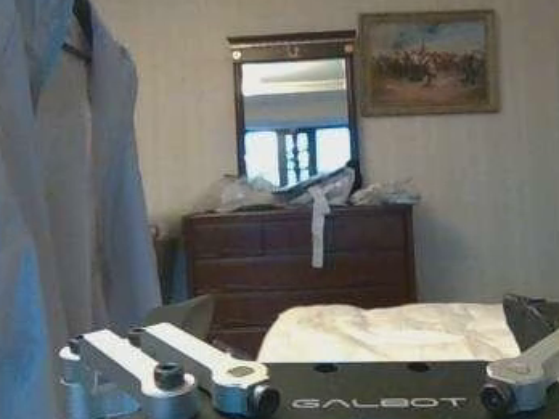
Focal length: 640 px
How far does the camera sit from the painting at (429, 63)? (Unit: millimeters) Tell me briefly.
The distance from the camera to the painting at (429, 63) is 3651 mm.
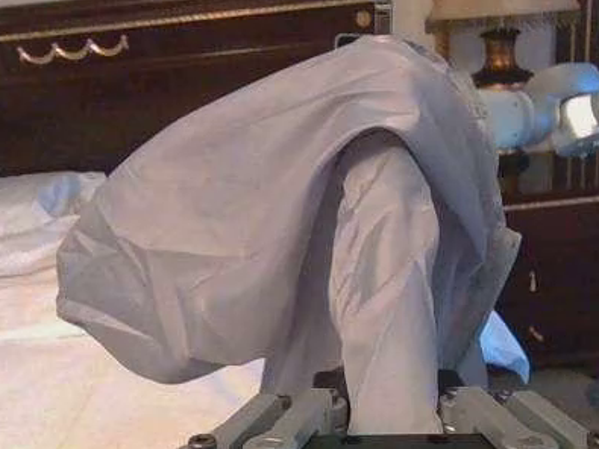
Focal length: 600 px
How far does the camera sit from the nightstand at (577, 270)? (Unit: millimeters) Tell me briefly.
The distance from the camera to the nightstand at (577, 270) is 1631 mm.
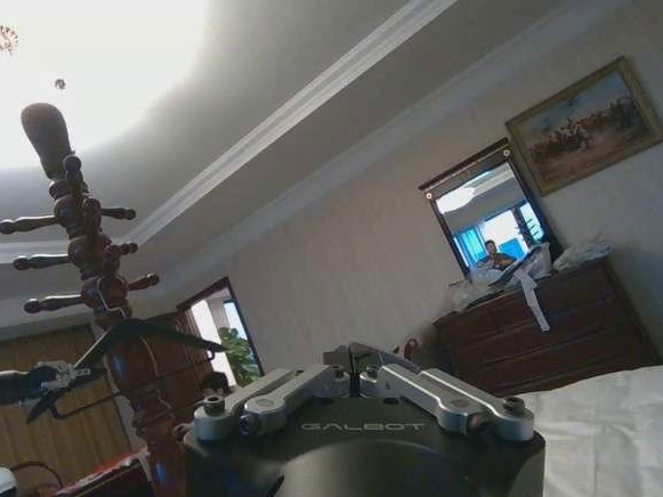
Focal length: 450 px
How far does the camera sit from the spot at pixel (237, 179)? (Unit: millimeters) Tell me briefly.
The distance from the camera to the spot at pixel (237, 179) is 3604 mm.
